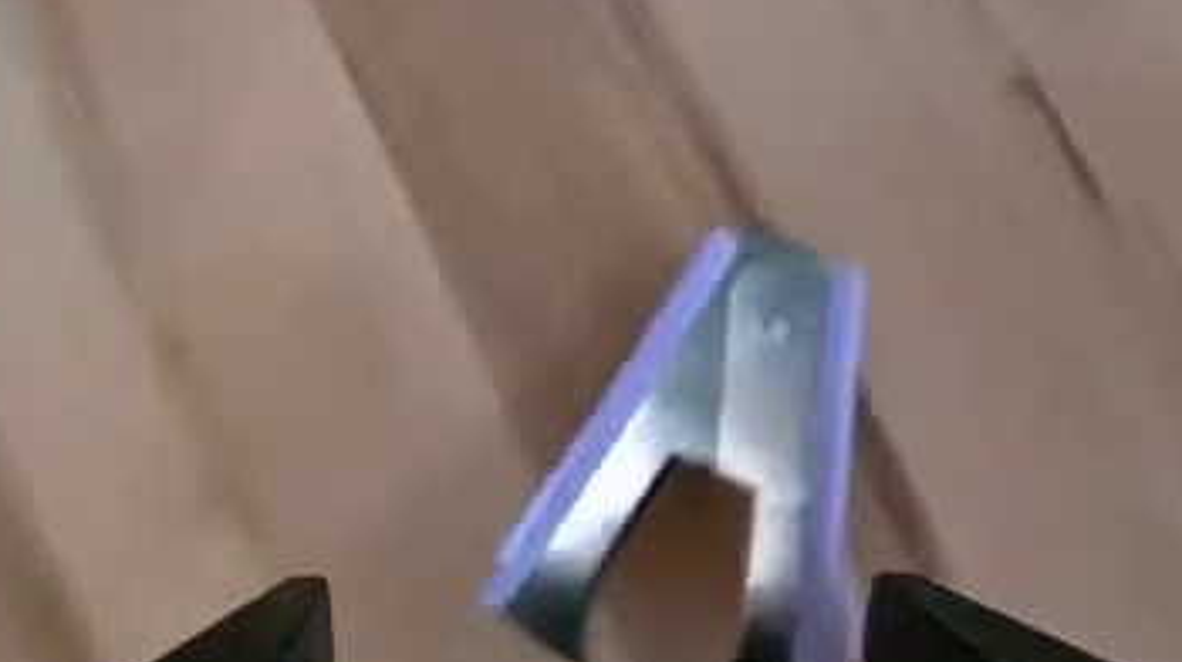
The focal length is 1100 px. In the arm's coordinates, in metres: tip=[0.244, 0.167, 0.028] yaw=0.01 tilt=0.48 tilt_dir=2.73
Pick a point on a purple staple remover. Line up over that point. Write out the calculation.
Purple staple remover: pixel (731, 396)
Going straight down, the gripper lands at: (722, 526)
Gap right in the image ≈ 0.004 m
Gap up in the image ≈ 0.019 m
Image right, in the arm's axes = (cos(yaw), sin(yaw)) = (cos(0.01), sin(0.01)) = (1.000, 0.010)
Image up, in the arm's axes = (-sin(yaw), cos(yaw)) = (-0.010, 1.000)
Move = gap right * image right + gap up * image up = 0.004 * (1.000, 0.010) + 0.019 * (-0.010, 1.000) = (0.004, 0.019) m
Goal = tip + move = (0.244, 0.167) + (0.004, 0.019) = (0.248, 0.186) m
Length of the move = sqrt(0.004^2 + 0.019^2) = 0.019 m
Lined up to begin with (within 0.02 m)? 0.019 < 0.02, so yes
